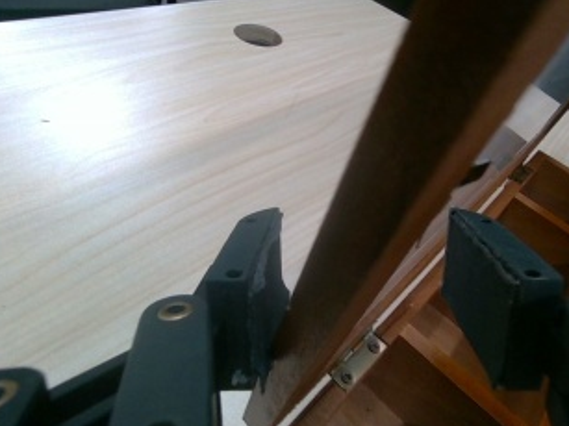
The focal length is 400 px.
Depth-wise, how much farther is the surface at (x=104, y=150) than the surface at (x=395, y=349), in cm?
10.8 centimetres.
Depth-wise, how much farther is the surface at (x=23, y=95) than the surface at (x=388, y=421), in cm?
11.1 centimetres.
Depth-wise, how much farther is the surface at (x=37, y=89) than the surface at (x=455, y=352), in cm?
8.8 centimetres.
Distance of the surface at (x=119, y=300) from camera < 10 centimetres? Reply YES or NO.
NO.
how far the surface at (x=395, y=349) from the surface at (x=388, y=421)
Measure in cm.
4.5 centimetres.
What distance separates the surface at (x=119, y=300) from the surface at (x=23, y=95), in cm?
17.8 centimetres.
Please estimate how far the surface at (x=104, y=150) lies from the surface at (x=455, y=352). Measure in cm.
24.0 centimetres.
